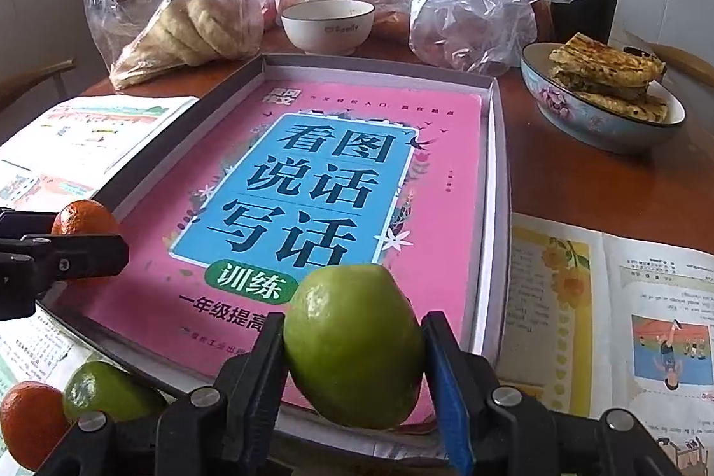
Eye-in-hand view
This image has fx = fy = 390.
how wide is the green fruit near 353,337, more than 6.9 centimeters? No.
Which of these is closer to the viewer: the white bowl near 321,27 or the green fruit near 353,337? The green fruit.
